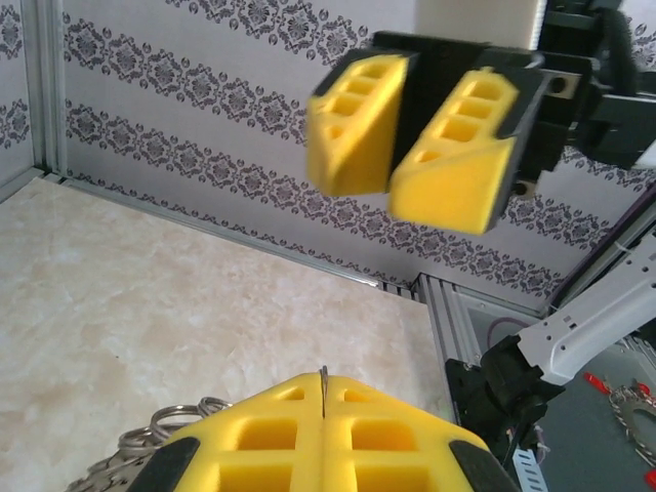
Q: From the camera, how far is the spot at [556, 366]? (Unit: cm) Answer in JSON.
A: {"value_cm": 45.4}
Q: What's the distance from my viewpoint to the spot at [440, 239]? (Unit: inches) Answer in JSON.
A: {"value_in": 30.5}
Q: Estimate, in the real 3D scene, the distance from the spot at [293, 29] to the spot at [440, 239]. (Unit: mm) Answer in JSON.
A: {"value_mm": 447}
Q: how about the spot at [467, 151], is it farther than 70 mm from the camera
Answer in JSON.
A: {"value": true}
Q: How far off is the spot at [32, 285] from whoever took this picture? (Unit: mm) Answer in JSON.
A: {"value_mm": 499}
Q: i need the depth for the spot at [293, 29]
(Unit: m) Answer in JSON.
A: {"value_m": 0.582}
